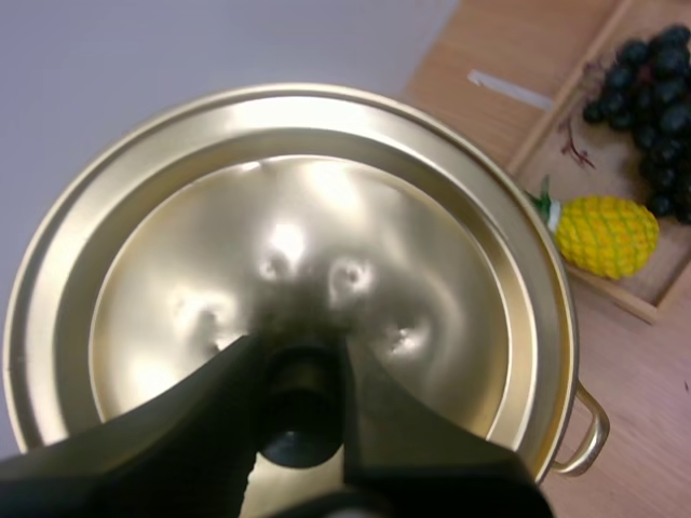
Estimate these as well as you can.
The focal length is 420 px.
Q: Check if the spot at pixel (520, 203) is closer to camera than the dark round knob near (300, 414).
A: No
